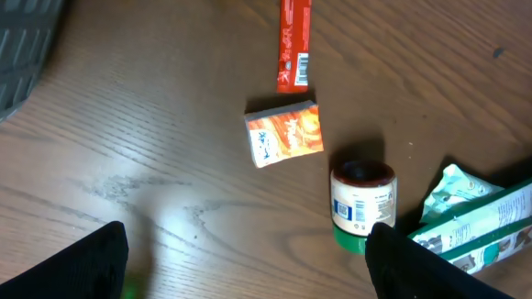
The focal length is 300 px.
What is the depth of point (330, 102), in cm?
32.8
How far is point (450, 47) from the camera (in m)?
0.334
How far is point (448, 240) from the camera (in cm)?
37.0
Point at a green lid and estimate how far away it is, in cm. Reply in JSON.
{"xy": [350, 242], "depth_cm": 32.1}
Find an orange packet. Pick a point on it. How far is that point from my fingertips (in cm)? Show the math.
Where the fingertips would meet: at (241, 239), depth ≈ 9.5 cm
Orange packet: at (283, 128), depth ≈ 29.3 cm
Ahead = object depth - fingertip depth = 29.3 - 9.5 = 19.8 cm
Right of the fingertips ≈ 4.0 cm
Down from the fingertips ≈ -3.9 cm
Total distance = √(ahead² + right² + down²) = √(19.8² + 4.0² + (-3.9)²) = 20.6 cm
